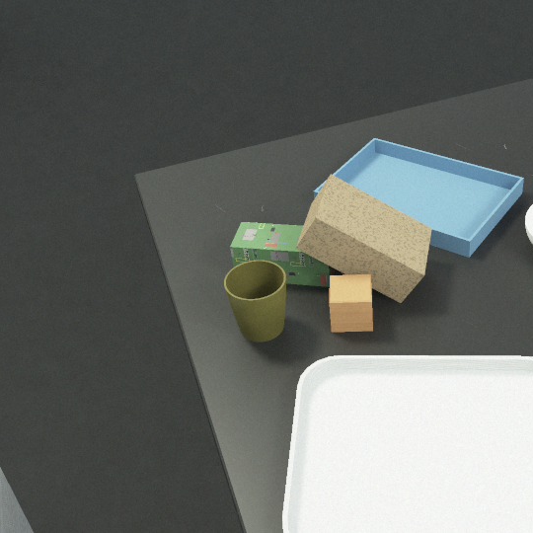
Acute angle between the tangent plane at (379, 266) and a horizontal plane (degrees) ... 90
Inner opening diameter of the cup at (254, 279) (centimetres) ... 5.8
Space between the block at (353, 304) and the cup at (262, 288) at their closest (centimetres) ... 4.3
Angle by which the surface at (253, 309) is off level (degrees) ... 84
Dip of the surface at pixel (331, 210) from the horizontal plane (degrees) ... 31
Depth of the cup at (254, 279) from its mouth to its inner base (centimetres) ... 5.7
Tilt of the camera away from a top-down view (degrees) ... 51
